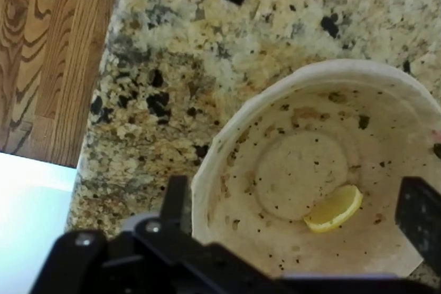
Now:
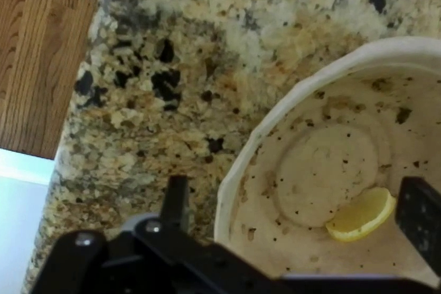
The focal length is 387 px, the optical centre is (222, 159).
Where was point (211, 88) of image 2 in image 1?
[194, 105]
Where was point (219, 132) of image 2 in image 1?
[204, 140]
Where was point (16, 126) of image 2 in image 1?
[64, 143]
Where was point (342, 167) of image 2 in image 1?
[314, 167]
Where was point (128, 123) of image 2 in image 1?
[130, 135]
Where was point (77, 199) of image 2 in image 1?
[94, 195]
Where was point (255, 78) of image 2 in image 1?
[231, 96]
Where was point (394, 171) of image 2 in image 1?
[364, 171]
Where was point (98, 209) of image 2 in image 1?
[110, 203]
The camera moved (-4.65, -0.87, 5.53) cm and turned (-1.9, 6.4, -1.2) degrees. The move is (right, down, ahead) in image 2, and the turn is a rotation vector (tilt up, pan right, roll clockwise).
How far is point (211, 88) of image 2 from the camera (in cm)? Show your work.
In image 1: (194, 105)
Lens distortion: small
Without the rotation = (194, 105) rotated by (1.9, -6.4, 1.2) degrees = (151, 90)
Shift in x = 151 - 211 = -60 px
Pixels from centre = 151 - 222 = -71 px
Depth = (focal length * move right - pixels from centre * move ahead) / shift = (387 * (-4.65) - (-71) * 5.53) / (-60) = (-1799.55 - (-392.63)) / (-60) = -1406.92 / (-60) = 23.4 cm
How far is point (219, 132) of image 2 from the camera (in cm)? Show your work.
In image 1: (204, 140)
Lens distortion: small
Without the rotation = (204, 140) rotated by (1.9, -6.4, 1.2) degrees = (161, 126)
Shift in x = 161 - 219 = -58 px
Pixels from centre = 161 - 222 = -61 px
Depth = (focal length * move right - pixels from centre * move ahead) / shift = (387 * (-4.65) - (-61) * 5.53) / (-58) = (-1799.55 - (-337.33)) / (-58) = -1462.22 / (-58) = 25.2 cm
